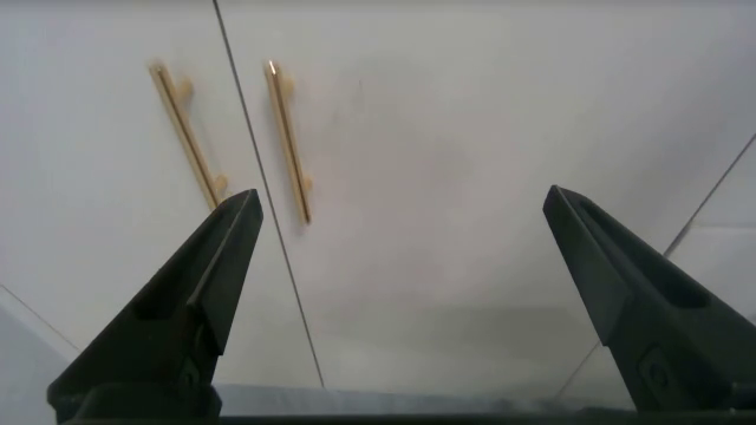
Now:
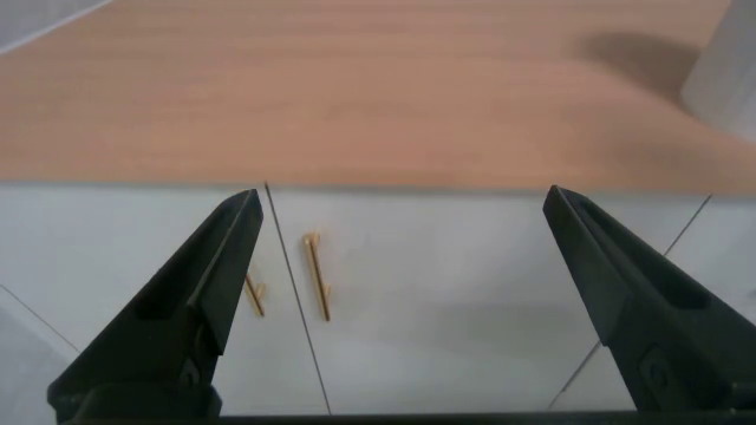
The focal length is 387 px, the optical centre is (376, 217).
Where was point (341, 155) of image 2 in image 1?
out of view
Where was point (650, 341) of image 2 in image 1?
on the gripper
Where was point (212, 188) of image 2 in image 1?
out of view
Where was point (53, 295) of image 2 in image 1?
out of view
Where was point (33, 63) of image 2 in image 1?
out of view
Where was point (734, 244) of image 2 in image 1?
out of view
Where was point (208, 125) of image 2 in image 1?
out of view
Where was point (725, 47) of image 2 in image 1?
out of view
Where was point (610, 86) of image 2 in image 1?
out of view
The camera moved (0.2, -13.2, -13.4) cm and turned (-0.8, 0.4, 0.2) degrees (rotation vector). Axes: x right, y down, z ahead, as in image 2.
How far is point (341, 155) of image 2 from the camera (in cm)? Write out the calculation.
In image 1: out of view, so can't triangulate
Depth by eye ≈ 34.2 cm
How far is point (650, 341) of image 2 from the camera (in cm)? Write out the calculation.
In image 1: it moves with the camera, so can't triangulate
Depth by eye ≈ 8.5 cm
